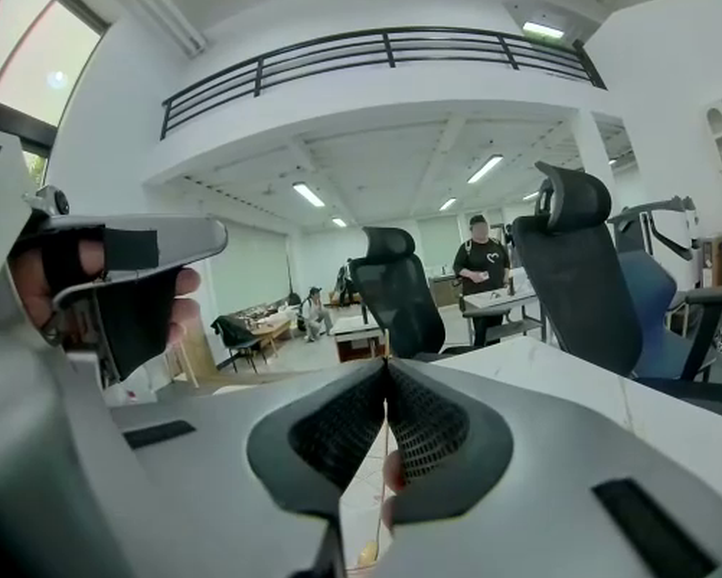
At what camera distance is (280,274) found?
17.827ft

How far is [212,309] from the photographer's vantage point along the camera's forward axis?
301.8 cm

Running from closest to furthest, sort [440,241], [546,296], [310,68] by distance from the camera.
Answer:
1. [546,296]
2. [310,68]
3. [440,241]

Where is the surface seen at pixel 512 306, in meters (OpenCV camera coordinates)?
(1.187, 0.172, 1.491)

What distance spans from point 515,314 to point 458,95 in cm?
251.2

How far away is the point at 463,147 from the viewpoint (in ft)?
8.32

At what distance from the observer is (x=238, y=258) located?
12.482 feet

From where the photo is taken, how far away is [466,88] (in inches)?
50.30

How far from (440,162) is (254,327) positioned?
12.996 ft

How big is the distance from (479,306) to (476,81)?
2032mm

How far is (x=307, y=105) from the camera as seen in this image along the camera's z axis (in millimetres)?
1465

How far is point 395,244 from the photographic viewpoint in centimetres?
99.9

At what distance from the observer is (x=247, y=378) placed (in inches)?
103.20

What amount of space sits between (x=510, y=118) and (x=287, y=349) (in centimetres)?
464.9

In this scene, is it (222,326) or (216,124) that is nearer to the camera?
(216,124)

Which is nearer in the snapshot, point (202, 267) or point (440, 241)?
point (202, 267)

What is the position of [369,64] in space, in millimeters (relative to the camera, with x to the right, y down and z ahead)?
(11, -2194, 1473)
